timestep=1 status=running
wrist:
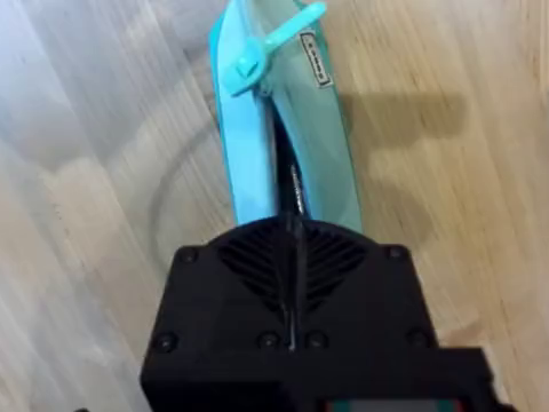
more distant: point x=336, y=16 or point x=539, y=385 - Point x=539, y=385
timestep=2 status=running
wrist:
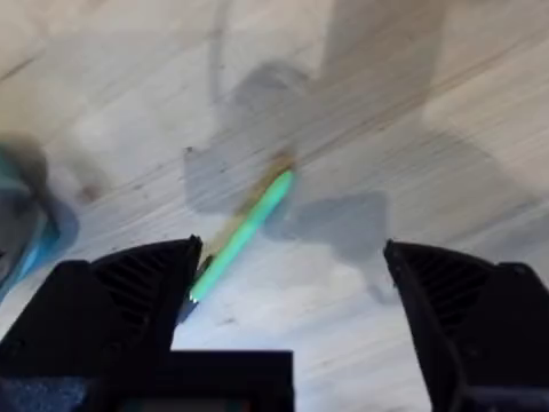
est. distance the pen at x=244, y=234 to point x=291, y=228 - 31 mm
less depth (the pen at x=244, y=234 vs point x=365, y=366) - The pen at x=244, y=234
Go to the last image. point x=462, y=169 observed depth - 240 mm
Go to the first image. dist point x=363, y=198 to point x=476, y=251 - 99 mm
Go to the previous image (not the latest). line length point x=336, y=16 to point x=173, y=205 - 184 mm
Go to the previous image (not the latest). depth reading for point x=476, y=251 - 323 mm
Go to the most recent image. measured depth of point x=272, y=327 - 309 mm
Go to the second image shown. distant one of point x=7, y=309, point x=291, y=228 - Point x=7, y=309
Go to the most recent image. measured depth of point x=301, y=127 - 244 mm
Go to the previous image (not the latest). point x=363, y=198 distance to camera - 318 mm
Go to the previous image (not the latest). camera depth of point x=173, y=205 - 324 mm
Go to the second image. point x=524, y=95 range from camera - 219 mm
